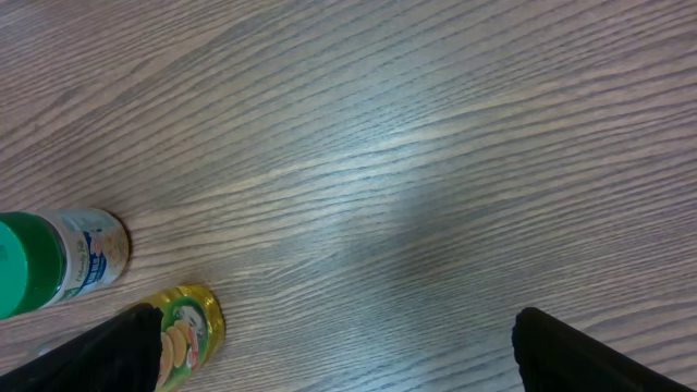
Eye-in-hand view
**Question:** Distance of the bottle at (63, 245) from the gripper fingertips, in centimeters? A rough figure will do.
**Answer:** 23 centimetres

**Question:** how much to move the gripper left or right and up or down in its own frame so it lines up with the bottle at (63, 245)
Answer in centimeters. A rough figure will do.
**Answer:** 19 centimetres left, 5 centimetres down

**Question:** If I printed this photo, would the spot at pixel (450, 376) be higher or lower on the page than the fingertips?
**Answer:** lower

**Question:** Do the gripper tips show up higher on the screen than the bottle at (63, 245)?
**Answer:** no

